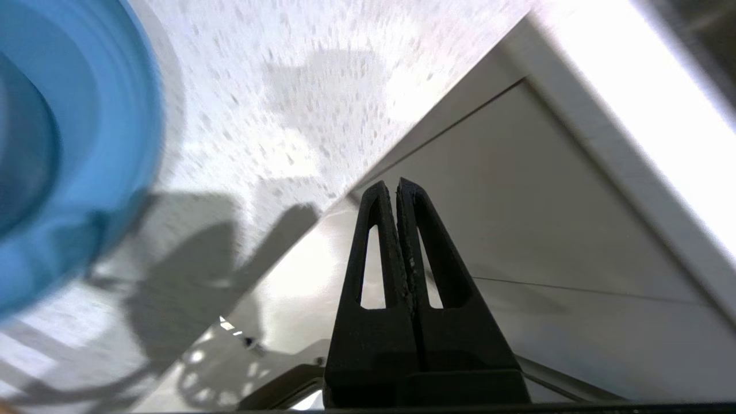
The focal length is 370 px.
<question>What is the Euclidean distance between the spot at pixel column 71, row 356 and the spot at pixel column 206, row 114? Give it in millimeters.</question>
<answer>About 158 mm</answer>
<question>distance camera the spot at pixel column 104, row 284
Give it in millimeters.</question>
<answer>About 214 mm</answer>
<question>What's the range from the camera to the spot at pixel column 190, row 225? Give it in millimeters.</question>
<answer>About 227 mm</answer>
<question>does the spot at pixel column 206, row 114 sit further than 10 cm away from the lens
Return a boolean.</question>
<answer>True</answer>
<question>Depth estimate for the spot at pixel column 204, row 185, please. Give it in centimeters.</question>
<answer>About 23.3 cm</answer>
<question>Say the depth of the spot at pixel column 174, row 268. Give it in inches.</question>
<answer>About 8.7 in</answer>
